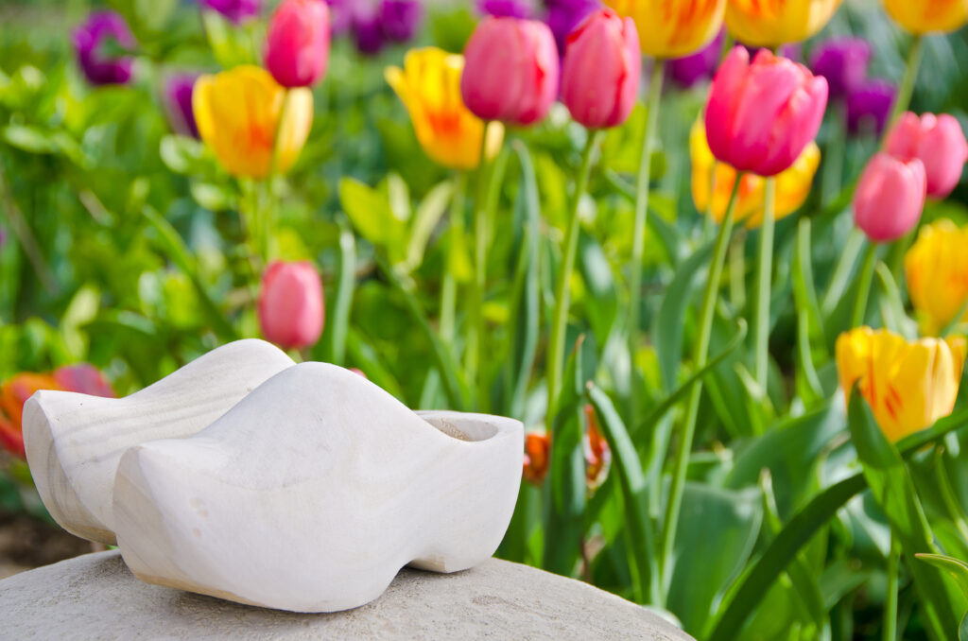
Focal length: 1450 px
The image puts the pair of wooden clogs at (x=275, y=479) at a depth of 61.3 cm.
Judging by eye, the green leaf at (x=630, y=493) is 79.2 cm from the camera.
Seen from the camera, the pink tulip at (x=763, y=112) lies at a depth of 75.2 cm.
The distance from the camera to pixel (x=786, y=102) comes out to 75.1 cm.
